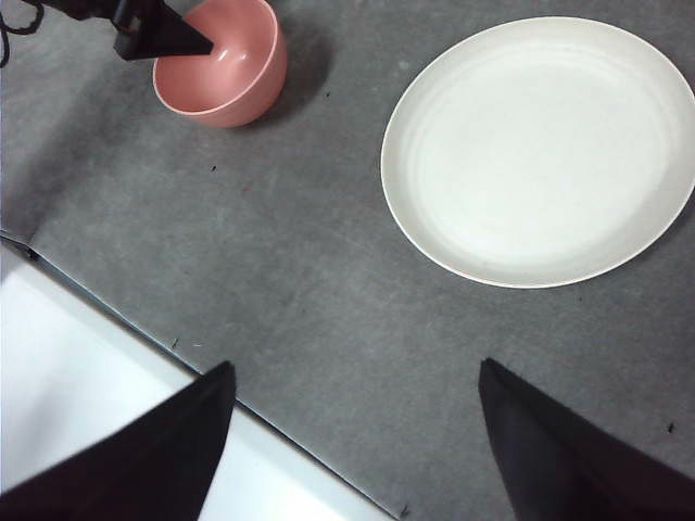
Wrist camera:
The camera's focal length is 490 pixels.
Distance of pixel <26, 250> from camera < 30 inches? (Y/N)
Y

please estimate depth for pixel <557, 229>
Give it in inches. No need to be exact.
13 inches

farther from camera: pixel <470, 173> or pixel <290, 172>?
pixel <290, 172>

closer one? pixel <445, 344> / pixel <110, 361>
pixel <445, 344>

Can you estimate how far pixel <110, 361> is from pixel <26, 250>, in inches? No need to be exact.
7 inches

Measure the straight-line distance from pixel <557, 229> to pixel <470, 173>. Give it in inches. No need to be exact.
3 inches

